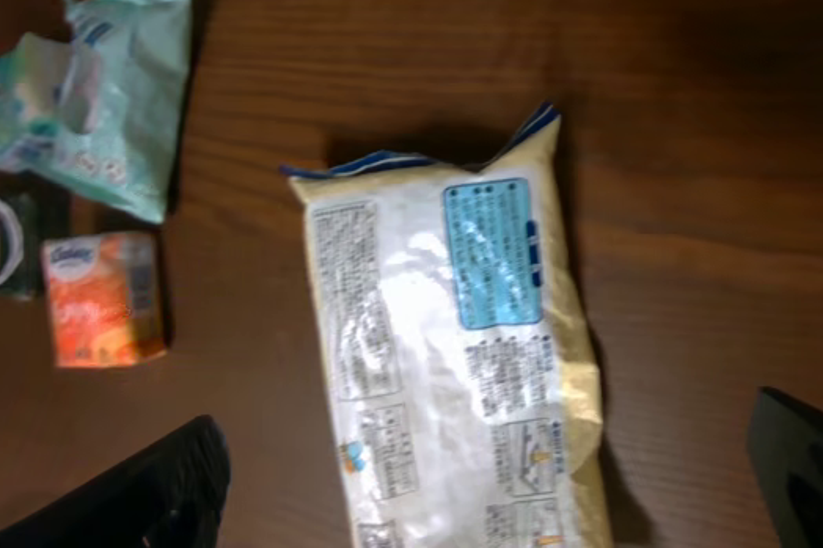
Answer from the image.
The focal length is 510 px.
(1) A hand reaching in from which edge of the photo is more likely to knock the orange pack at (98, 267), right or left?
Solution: left
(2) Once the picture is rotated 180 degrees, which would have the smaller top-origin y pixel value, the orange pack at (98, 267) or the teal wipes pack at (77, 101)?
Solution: the orange pack
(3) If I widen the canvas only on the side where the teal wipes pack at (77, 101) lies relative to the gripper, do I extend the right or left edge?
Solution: left
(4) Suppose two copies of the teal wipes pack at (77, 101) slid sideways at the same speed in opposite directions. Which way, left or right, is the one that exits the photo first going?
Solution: left
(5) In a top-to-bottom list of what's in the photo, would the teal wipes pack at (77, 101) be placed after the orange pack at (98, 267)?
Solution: no
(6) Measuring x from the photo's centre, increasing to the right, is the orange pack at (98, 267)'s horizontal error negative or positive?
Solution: negative
